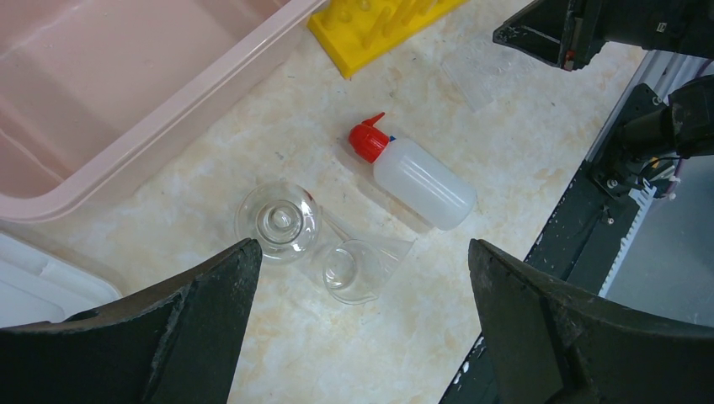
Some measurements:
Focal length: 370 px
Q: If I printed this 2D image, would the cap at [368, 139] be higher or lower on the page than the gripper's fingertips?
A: Higher.
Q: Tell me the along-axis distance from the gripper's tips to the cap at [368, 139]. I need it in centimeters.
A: 21.0 centimeters.
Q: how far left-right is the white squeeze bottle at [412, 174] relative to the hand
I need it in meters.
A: 0.051 meters to the right.
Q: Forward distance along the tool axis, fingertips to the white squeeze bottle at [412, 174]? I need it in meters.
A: 0.183 meters.
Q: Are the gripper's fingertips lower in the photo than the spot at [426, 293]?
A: No.
